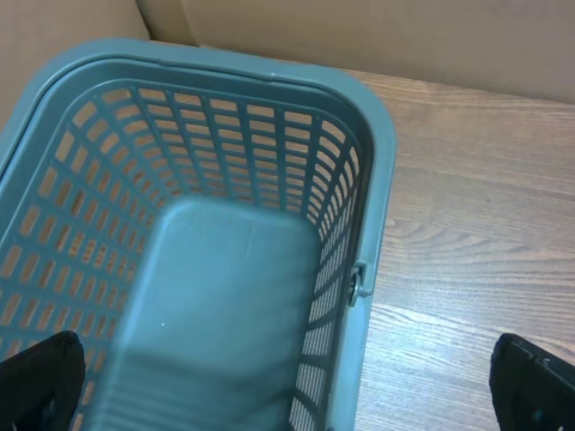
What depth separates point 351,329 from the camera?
239 millimetres

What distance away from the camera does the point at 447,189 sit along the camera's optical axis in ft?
1.887

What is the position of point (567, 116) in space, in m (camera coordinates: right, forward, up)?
(0.439, 0.611, 0.155)

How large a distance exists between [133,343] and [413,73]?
0.590 meters

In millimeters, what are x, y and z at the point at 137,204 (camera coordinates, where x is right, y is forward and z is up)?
(-191, 489, 14)

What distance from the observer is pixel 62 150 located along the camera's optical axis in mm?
353

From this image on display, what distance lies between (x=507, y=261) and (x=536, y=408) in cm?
52.8

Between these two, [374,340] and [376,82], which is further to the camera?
[376,82]

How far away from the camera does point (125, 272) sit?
0.488 metres

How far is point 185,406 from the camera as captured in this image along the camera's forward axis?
461 mm

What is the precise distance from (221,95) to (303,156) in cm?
9.7

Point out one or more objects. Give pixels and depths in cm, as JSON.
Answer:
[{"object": "basket", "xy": [377, 156], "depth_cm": 26.3}]

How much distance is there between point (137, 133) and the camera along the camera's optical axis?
403 millimetres

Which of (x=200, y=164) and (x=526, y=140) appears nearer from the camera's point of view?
(x=200, y=164)

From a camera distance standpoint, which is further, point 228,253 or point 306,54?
point 306,54

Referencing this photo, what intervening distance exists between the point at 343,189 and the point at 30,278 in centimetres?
28.1

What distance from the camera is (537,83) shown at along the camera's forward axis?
602 millimetres

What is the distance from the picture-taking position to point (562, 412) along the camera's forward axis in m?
0.069
